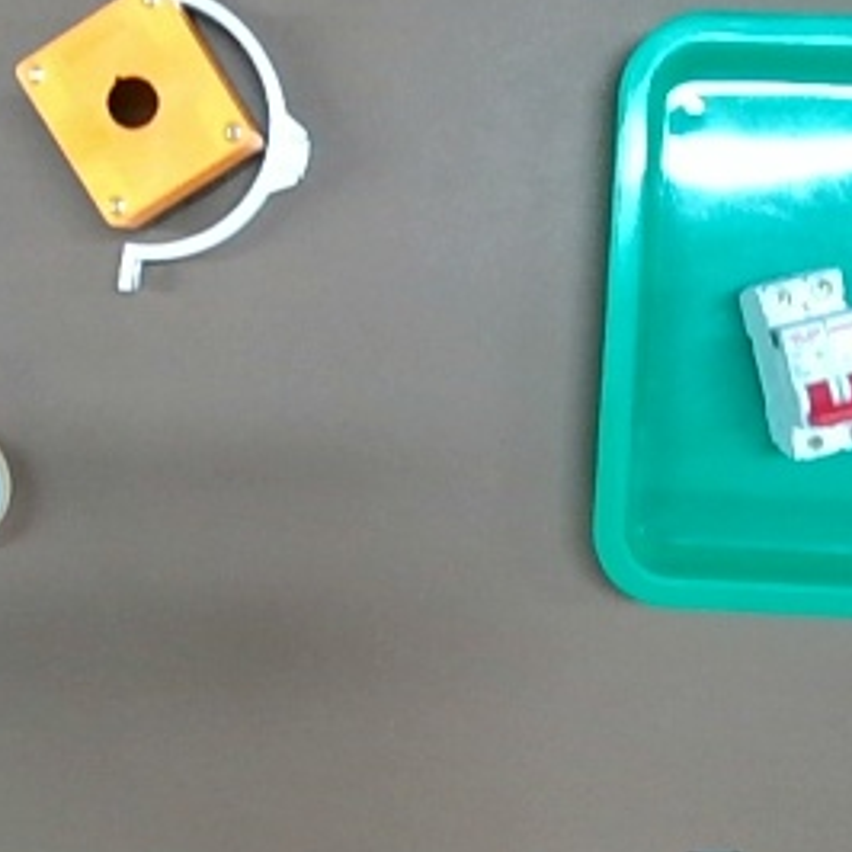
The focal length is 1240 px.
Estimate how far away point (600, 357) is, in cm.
57.3
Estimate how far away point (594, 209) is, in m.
0.565
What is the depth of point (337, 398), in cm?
58.3
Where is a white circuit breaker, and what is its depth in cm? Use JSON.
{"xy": [818, 360], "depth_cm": 50.4}
